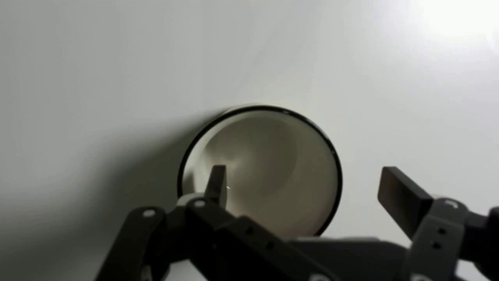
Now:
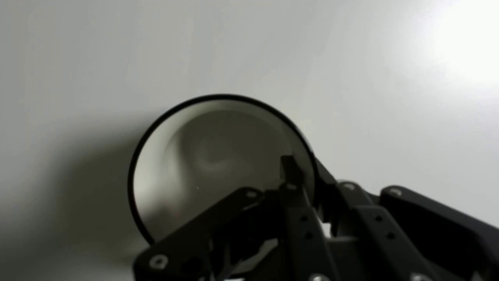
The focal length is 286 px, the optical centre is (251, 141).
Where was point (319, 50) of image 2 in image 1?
[288, 62]
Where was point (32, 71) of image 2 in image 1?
[31, 119]
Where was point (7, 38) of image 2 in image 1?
[2, 92]
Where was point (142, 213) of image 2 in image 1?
hidden
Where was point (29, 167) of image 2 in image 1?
[45, 202]
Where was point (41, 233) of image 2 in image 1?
[67, 257]
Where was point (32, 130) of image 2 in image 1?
[42, 171]
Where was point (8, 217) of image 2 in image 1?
[35, 247]
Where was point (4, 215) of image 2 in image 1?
[31, 246]
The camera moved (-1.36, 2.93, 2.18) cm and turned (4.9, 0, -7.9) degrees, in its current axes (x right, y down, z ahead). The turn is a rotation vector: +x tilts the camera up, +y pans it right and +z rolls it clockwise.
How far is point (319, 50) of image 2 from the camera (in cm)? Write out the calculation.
Match in image 1: (288, 62)
Lens distortion: small
Corrected for the turn = (288, 62) rotated by (-4.9, 0, 7.9) degrees = (296, 93)
Parallax in y = 93 - 50 = 43 px
Pixels from centre = 93 - 141 = -48 px
Depth = (focal length × move down - pixels from centre × move ahead) / parallax = (286 × 2.93 - (-48) × 2.18) / 43 = (837.98 - (-104.64)) / 43 = 942.62 / 43 = 21.9 cm
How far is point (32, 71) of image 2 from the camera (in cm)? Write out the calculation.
Match in image 1: (31, 119)
Lens distortion: small
Corrected for the turn = (31, 119) rotated by (-4.9, 0, 7.9) degrees = (36, 114)
Parallax in y = 114 - 71 = 43 px
Pixels from centre = 114 - 141 = -27 px
Depth = (focal length × move down - pixels from centre × move ahead) / parallax = (286 × 2.93 - (-27) × 2.18) / 43 = (837.98 - (-58.86)) / 43 = 896.84 / 43 = 20.9 cm
